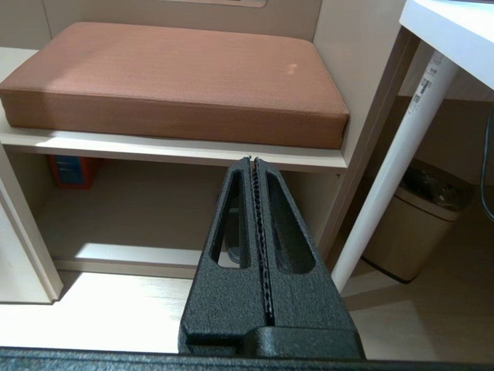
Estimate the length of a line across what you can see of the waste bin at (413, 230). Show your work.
True span ≈ 32.3 cm
Edges: (390, 275), (445, 172)
Span in the image = √((445 - 390)² + (275 - 172)²) = 117 px
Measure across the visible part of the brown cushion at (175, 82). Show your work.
True span ≈ 65.9 cm
Edges: (14, 71), (339, 94)
Span in the image = √((339 - 14)² + (94 - 71)²) = 326 px
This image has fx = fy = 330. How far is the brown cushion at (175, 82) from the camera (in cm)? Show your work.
Depth = focal length × true span / span in the image = 330 × 65.9 / 326 = 66.7 cm
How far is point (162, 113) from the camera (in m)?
0.65
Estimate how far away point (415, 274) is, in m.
0.91
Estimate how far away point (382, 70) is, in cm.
52.2
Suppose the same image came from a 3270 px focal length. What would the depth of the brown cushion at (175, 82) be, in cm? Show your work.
Depth = focal length × true span / span in the image = 3270 × 65.9 / 326 = 661.0 cm
